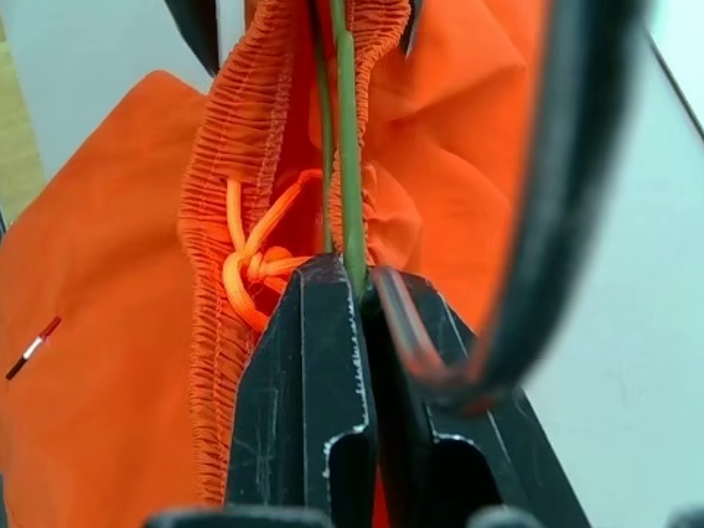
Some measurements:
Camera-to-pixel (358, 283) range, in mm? about 88 mm
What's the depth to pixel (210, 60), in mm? about 177 mm
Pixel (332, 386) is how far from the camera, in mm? about 64 mm
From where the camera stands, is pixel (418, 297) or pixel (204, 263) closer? pixel (418, 297)
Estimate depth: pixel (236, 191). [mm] about 126 mm
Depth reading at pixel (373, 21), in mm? about 123 mm
